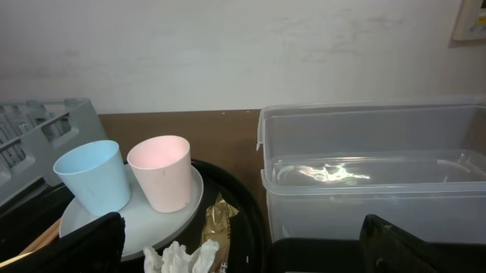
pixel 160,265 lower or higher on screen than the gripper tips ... lower
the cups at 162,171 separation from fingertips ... 20.7 centimeters
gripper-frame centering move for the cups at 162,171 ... left 9.1 centimeters, down 8.2 centimeters
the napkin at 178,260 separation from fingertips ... 15.3 centimeters
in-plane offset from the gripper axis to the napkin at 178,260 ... left 5.5 centimeters, down 11.9 centimeters
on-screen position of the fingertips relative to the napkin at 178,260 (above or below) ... above
